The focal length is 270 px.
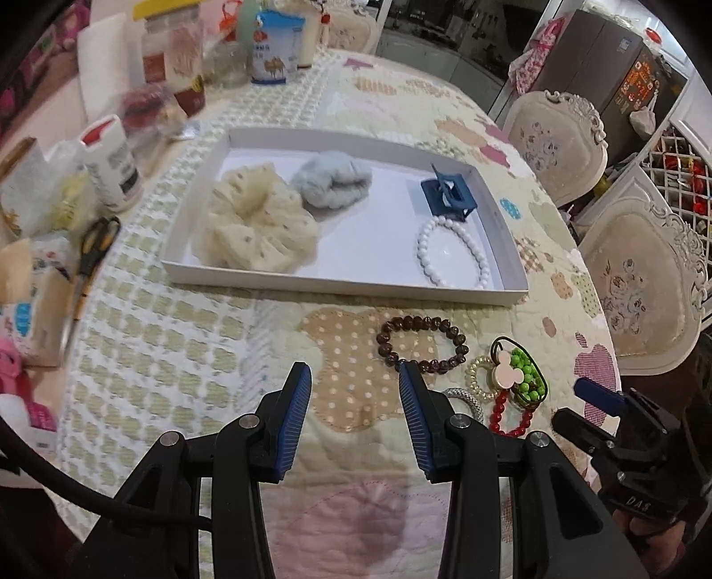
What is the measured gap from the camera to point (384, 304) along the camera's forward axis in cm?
23.0

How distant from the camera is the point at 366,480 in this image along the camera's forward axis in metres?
0.163

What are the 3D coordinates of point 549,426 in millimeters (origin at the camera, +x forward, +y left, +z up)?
(208, -199, -131)

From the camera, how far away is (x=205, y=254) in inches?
7.48

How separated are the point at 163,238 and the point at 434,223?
0.280 m

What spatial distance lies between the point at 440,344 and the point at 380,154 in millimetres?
246

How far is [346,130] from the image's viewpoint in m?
0.355

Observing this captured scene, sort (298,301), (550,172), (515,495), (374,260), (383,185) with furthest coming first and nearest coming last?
(550,172) → (383,185) → (374,260) → (298,301) → (515,495)

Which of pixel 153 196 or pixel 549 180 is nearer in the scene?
pixel 153 196

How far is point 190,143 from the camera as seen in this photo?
11.22 inches

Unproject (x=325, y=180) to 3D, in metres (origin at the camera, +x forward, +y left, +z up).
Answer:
(0.224, 0.027, 0.104)

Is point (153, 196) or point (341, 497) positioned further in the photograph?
point (153, 196)

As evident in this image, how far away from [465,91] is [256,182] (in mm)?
3116

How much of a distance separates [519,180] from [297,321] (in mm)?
479

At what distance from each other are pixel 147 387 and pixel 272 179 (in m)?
0.215

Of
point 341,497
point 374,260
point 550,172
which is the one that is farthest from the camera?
point 550,172

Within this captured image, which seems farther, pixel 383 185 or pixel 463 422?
pixel 383 185

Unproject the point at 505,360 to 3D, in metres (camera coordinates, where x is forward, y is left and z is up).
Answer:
(0.214, -0.133, -0.055)

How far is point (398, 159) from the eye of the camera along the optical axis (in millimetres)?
323

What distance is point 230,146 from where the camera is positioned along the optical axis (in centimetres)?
28.2

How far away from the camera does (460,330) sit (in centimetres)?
23.5

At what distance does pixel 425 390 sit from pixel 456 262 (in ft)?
0.667

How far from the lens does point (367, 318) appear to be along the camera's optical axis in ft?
0.727
